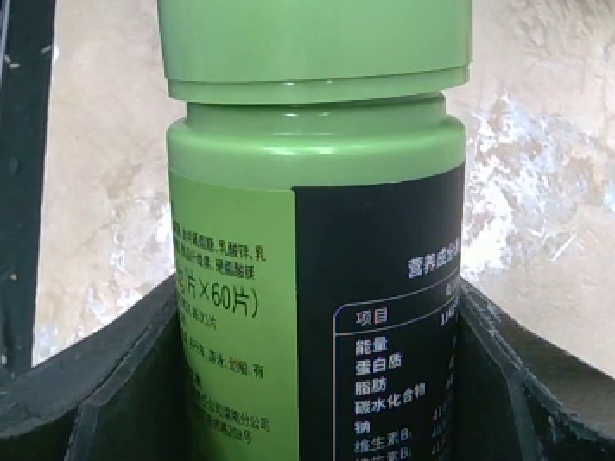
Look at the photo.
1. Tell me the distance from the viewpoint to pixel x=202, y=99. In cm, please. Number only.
9
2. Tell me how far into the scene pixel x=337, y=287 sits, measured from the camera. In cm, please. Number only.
10
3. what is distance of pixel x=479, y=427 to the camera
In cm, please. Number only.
11
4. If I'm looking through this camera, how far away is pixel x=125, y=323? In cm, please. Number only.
11
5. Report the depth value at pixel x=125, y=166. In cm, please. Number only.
39
